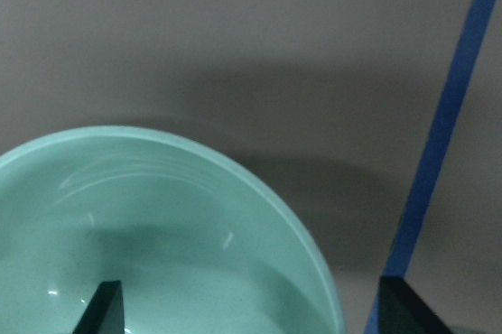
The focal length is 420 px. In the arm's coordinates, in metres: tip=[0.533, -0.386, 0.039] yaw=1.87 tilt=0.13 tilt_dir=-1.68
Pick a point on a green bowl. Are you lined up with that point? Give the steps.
Green bowl: at (123, 236)
Spot straight below the gripper: (250, 266)
Offset right in the picture ~ -0.058 m
Offset up in the picture ~ 0.012 m
Picture right, in the arm's axes = (cos(yaw), sin(yaw)) = (cos(1.87), sin(1.87)) = (-0.295, 0.956)
Picture up, in the arm's axes = (-sin(yaw), cos(yaw)) = (-0.956, -0.295)
Move = offset right * picture right + offset up * picture up = -0.058 * (-0.295, 0.956) + 0.012 * (-0.956, -0.295) = (0.006, -0.059) m
New position = tip + move = (0.533, -0.386) + (0.006, -0.059) = (0.539, -0.445) m
Length of the move = sqrt(0.006**2 + (-0.059)**2) = 0.059 m
Lined up (within 0.02 m)? 0.059 >= 0.02, so no
